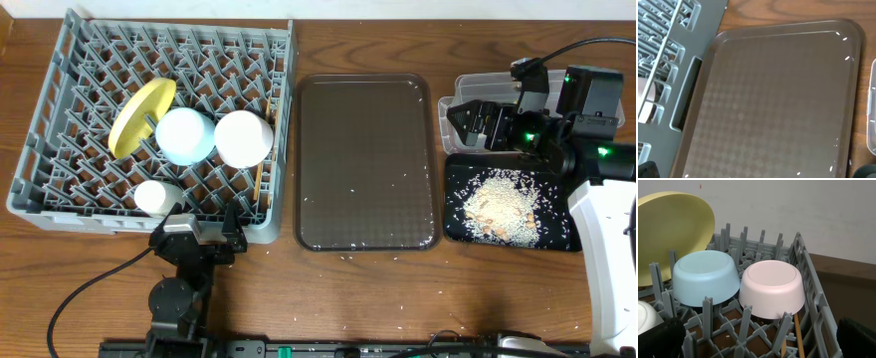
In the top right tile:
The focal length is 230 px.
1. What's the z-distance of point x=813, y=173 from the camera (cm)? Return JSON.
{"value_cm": 30.7}
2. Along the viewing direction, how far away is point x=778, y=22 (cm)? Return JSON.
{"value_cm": 42.5}
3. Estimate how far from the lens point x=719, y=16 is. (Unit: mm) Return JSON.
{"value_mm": 502}
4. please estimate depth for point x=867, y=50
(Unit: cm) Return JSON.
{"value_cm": 32.5}
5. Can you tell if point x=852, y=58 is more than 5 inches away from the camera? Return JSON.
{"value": true}
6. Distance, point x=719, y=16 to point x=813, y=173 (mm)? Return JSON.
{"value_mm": 372}
